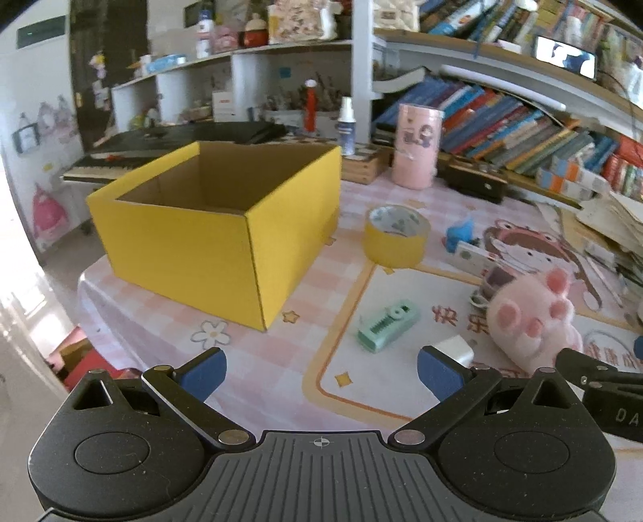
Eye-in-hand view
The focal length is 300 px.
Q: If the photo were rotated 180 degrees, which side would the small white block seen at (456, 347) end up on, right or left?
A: left
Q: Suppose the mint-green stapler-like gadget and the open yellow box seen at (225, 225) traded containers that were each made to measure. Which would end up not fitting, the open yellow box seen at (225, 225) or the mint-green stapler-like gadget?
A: the open yellow box
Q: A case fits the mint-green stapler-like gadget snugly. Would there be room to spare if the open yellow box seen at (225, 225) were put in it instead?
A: no
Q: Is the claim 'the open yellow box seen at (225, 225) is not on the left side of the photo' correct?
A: no
